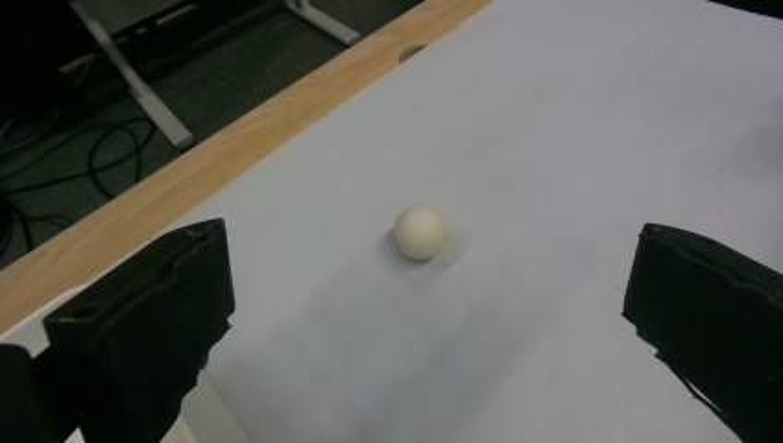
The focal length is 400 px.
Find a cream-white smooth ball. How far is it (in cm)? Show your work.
Position in the image: (420, 226)
Opposite edges: (421, 205), (421, 259)
Size in pixels = 259 - 205 = 54 px
Physical size ~ 3.8 cm
Distance from the camera = focal length * physical size / size in pixels = 400 * 3.8 / 54 = 28.1 cm
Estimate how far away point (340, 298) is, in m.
0.29
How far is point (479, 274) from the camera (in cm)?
29.2
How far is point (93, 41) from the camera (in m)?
1.54
